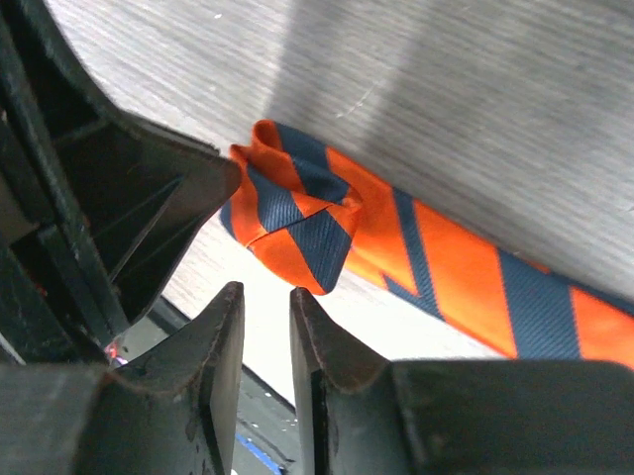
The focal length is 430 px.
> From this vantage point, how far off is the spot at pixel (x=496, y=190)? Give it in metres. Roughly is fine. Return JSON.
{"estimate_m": 0.15}
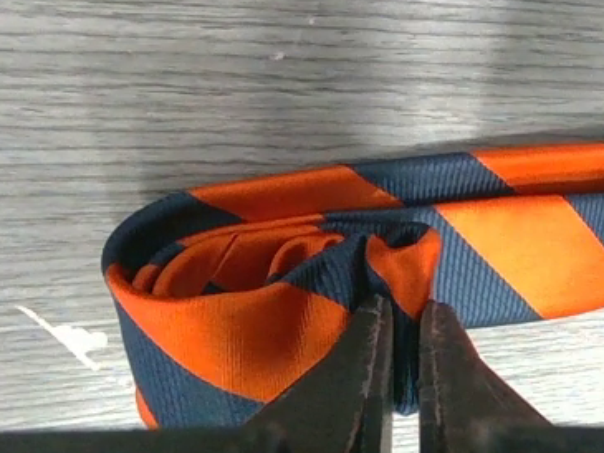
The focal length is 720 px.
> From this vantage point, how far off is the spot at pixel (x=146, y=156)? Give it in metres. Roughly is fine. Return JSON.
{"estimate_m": 0.15}
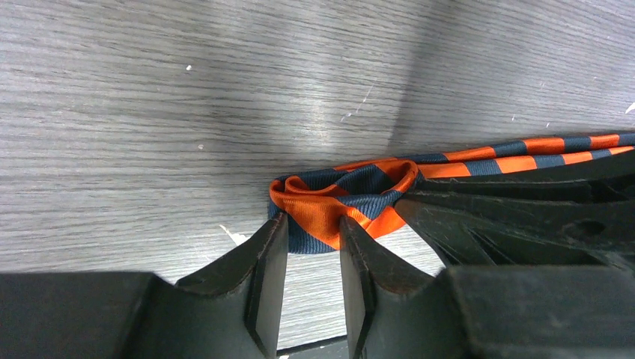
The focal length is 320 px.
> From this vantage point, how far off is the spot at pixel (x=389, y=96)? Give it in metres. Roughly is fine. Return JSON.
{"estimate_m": 0.15}
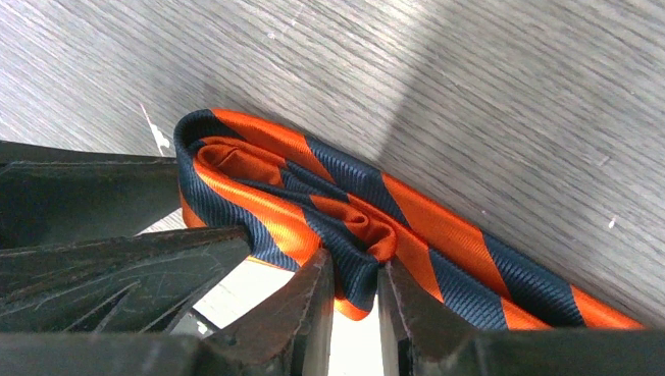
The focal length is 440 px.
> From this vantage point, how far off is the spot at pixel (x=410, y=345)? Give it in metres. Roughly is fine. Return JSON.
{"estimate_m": 0.07}
